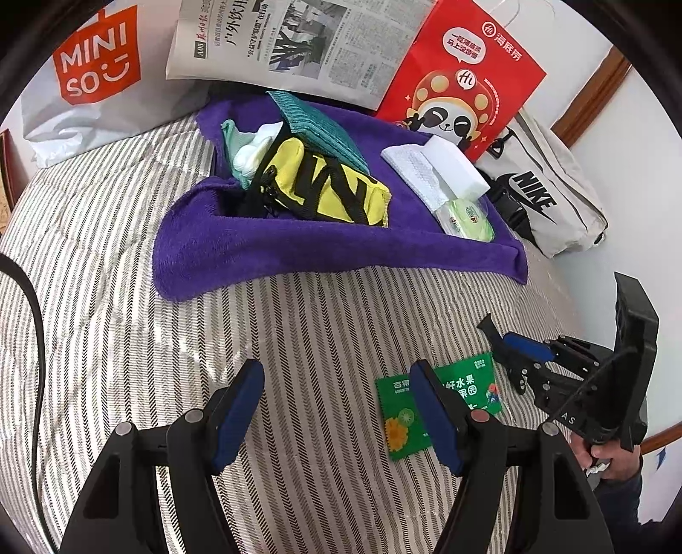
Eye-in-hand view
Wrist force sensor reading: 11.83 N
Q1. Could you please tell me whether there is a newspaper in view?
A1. Yes, there is a newspaper near the top of the photo.

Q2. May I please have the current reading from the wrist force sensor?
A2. 11.83 N

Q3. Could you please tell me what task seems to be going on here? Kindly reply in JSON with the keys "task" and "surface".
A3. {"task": "picking up or sorting small items with grippers", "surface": "striped fabric cover"}

Q4. Estimate how far from the lens the spot at (455, 161) is. Tell me briefly.
A4. It's about 245 mm away.

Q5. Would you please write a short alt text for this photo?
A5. Black grippers reach over a striped fabric surface with a purple towel, a yellow and black pouch, bags and a newspaper.

